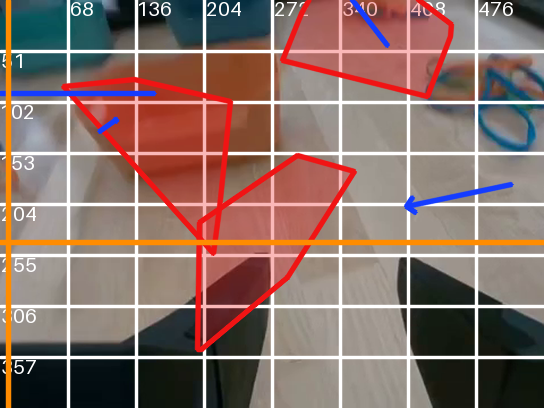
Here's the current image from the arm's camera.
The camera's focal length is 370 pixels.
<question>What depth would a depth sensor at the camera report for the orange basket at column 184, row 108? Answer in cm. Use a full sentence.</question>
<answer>The distance between the camera and the orange basket at column 184, row 108 comes out to 36 centimetres.</answer>
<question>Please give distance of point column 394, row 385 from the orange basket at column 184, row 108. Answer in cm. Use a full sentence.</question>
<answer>Taking depth into account, point column 394, row 385 and the orange basket at column 184, row 108 are 30 centimetres apart.</answer>
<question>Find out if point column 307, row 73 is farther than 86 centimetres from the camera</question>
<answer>no</answer>
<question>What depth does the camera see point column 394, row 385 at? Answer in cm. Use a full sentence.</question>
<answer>The range from the camera to point column 394, row 385 is 16 centimetres.</answer>
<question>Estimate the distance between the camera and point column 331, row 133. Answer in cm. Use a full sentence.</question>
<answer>Point column 331, row 133 appears at a camera distance of 31 centimetres.</answer>
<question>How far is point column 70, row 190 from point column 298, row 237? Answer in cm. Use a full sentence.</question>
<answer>The actual distance between point column 70, row 190 and point column 298, row 237 is close to 20 centimetres.</answer>
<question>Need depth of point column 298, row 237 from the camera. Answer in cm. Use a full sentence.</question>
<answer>Along the camera's viewing axis, point column 298, row 237 is 23 centimetres out.</answer>
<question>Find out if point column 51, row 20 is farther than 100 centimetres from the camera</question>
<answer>no</answer>
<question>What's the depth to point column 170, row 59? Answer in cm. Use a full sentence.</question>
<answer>The depth of point column 170, row 59 is 33 centimetres.</answer>
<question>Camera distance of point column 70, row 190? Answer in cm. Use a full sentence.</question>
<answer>Along the camera's viewing axis, point column 70, row 190 is 31 centimetres out.</answer>
